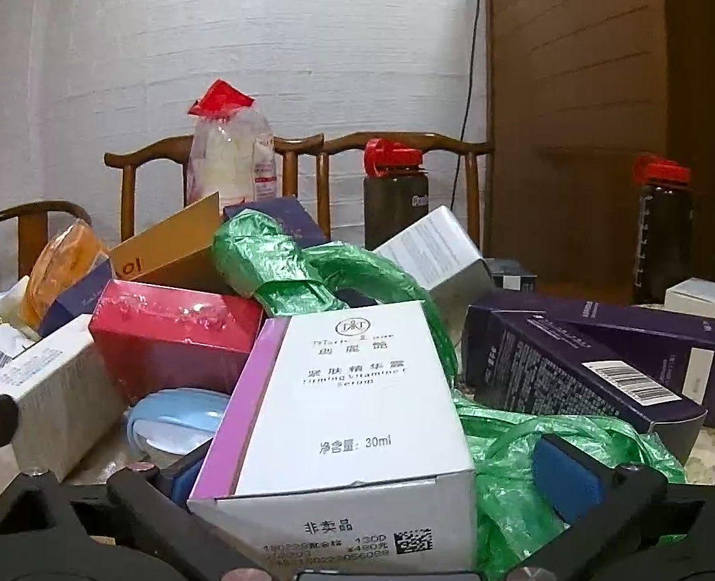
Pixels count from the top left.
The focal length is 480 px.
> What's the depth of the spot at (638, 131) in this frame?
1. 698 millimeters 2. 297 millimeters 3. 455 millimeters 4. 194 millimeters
1.
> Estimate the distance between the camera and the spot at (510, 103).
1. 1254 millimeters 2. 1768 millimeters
1.
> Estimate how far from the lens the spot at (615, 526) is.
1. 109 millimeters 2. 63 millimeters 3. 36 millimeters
2.
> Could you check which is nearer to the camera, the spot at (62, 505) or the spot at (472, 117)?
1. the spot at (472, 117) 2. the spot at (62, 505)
2.
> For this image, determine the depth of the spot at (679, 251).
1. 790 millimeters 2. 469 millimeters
2.
